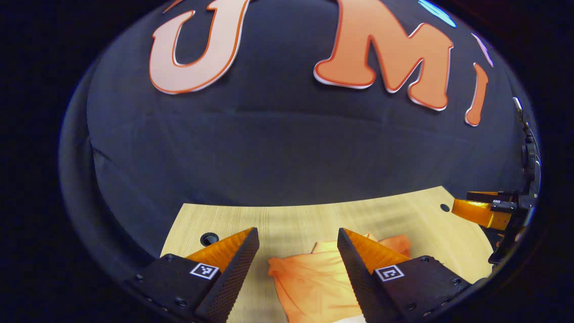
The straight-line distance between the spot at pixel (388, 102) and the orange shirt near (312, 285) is 48.5 cm.
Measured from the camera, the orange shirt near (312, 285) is 23.7 cm away.
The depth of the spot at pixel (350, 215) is 43.3 cm.
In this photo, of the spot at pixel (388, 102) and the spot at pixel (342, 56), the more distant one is the spot at pixel (388, 102).
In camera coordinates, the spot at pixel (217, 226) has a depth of 39.9 cm.
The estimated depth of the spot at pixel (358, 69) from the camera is 24.5 cm.
